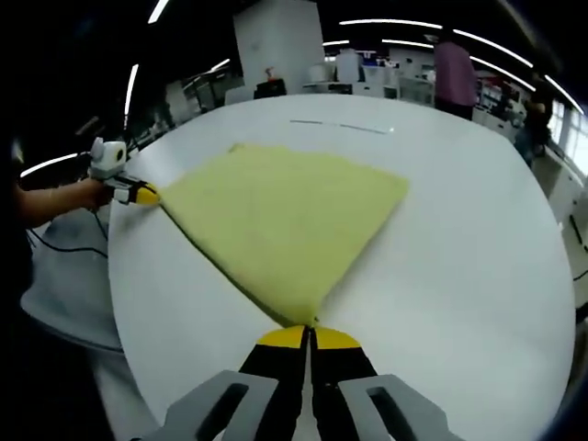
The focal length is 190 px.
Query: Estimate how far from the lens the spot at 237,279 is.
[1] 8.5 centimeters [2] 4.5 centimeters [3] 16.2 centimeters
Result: [3]
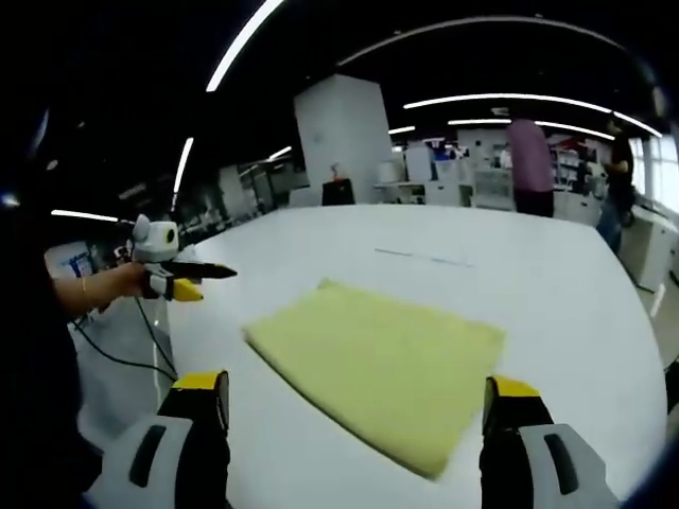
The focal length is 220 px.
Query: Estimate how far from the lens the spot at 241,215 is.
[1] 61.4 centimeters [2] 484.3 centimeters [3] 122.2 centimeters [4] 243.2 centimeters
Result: [2]
